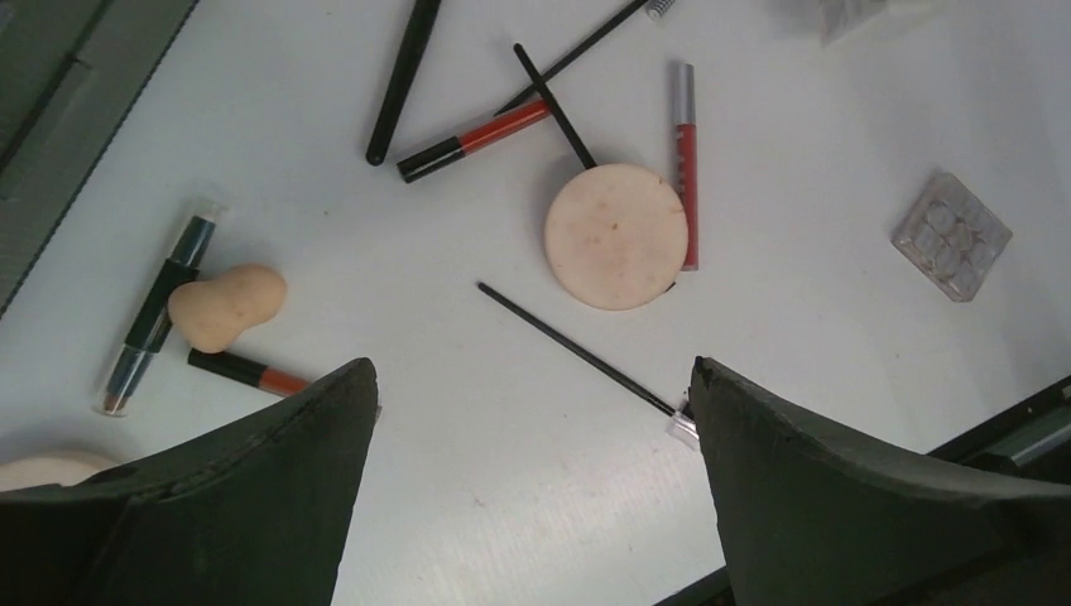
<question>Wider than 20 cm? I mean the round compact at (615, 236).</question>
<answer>Nope</answer>
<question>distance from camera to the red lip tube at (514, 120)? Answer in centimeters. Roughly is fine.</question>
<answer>32 cm</answer>
